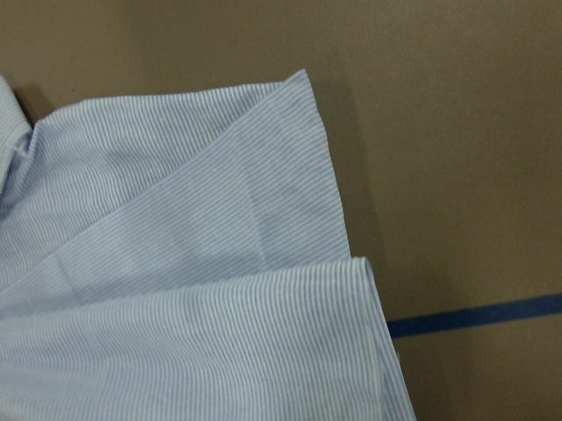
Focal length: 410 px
Which is at a greater distance from the camera, the surface at (x=6, y=260) or the surface at (x=416, y=284)?
Answer: The surface at (x=6, y=260)
Give the depth of the surface at (x=88, y=93) relative to the camera. (Unit: inches) Roughly is fine.
Answer: 10 inches
Does the surface at (x=448, y=348) appear closer to the camera than the surface at (x=23, y=353) in this picture?
Answer: Yes
How far into the scene is the surface at (x=369, y=23), counting from the camera, in inches? Roughly is fine.
Answer: 8 inches
